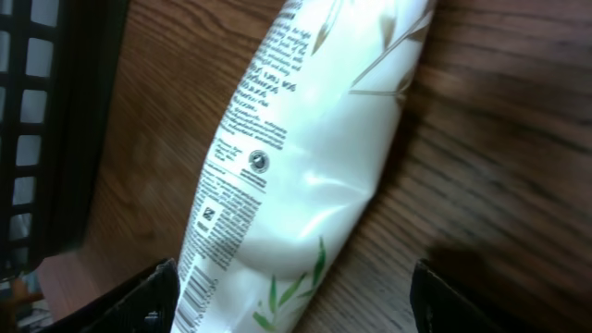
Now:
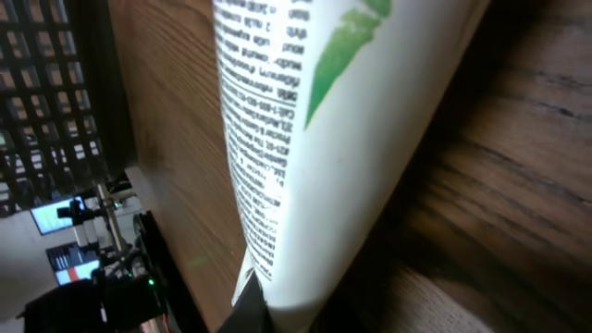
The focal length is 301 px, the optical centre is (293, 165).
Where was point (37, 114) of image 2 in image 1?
out of view
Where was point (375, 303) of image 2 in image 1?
out of view
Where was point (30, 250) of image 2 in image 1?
out of view
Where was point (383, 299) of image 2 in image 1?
out of view
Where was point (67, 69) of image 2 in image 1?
[18, 100]
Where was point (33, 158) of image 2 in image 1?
out of view
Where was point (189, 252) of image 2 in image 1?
out of view
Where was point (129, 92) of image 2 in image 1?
[116, 154]
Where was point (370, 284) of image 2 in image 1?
out of view
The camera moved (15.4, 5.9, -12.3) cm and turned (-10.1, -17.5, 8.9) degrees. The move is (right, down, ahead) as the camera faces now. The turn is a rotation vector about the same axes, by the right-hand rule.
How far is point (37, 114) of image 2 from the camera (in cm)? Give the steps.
In image 1: out of view, so can't triangulate
Estimated depth ≈ 37.6 cm
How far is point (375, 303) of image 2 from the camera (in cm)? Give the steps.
In image 1: out of view, so can't triangulate
Estimated depth ≈ 10.8 cm
